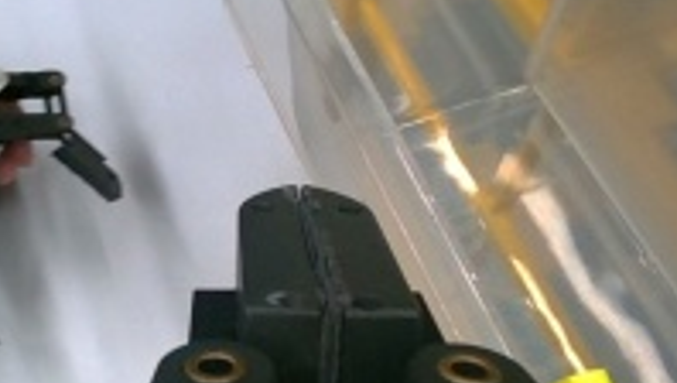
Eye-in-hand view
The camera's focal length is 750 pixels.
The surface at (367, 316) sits 83mm from the camera.
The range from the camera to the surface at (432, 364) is 77mm.
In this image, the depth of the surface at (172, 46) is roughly 482mm.
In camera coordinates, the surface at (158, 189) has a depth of 431mm.
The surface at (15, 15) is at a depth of 487mm.
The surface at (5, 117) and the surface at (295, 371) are 312mm apart.
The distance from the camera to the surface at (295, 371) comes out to 84mm.
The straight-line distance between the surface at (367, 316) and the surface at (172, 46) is 428mm.
